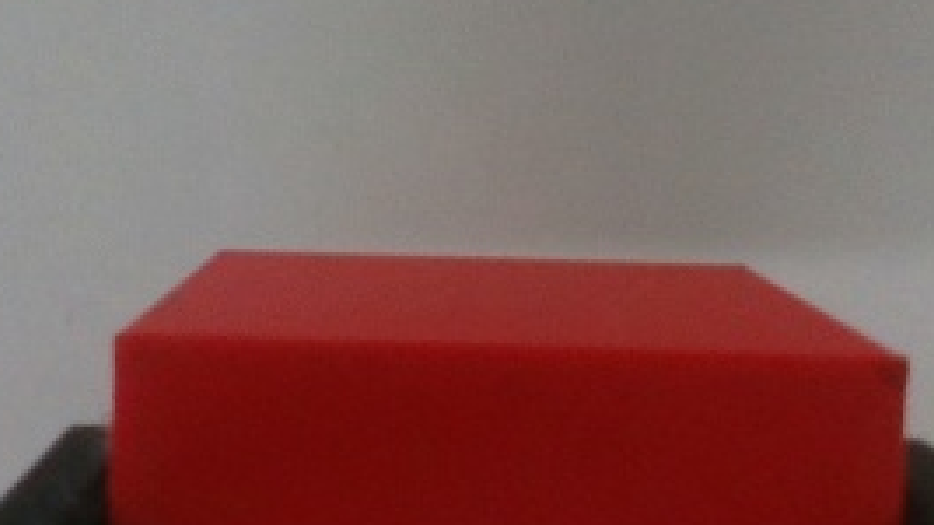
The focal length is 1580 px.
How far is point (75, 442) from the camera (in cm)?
11.4
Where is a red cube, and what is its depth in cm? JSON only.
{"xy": [508, 481], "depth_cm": 10.5}
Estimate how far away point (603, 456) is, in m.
0.105
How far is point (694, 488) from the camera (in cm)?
10.5
